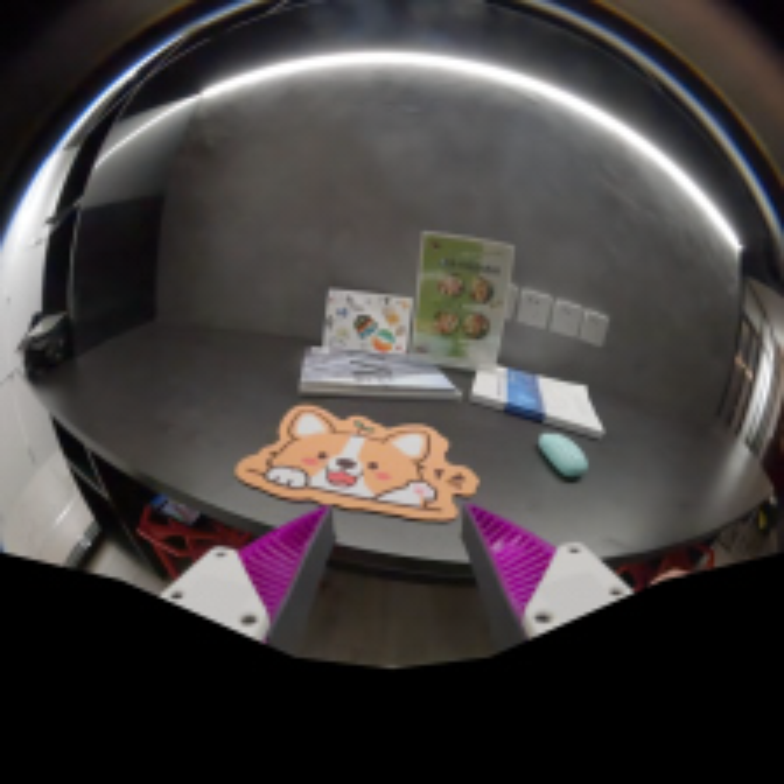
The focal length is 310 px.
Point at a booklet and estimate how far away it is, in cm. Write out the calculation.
Pixel: (379, 369)
Opposite edges: (303, 370), (450, 378)
Span in pixels = √((450 - 303)² + (378 - 370)²) = 147 px
Physical span ≈ 30.5 cm
Depth = focal length × physical span / span in pixels = 310 × 30.5 / 147 = 64.3 cm
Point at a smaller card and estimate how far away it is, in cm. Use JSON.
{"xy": [365, 323], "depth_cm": 74.3}
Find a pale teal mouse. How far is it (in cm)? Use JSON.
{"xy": [565, 453], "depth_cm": 40.3}
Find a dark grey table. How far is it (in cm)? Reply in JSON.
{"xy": [211, 393], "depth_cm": 46.2}
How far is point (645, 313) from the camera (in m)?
0.667
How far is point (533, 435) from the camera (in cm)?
49.8
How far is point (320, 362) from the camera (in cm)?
63.2
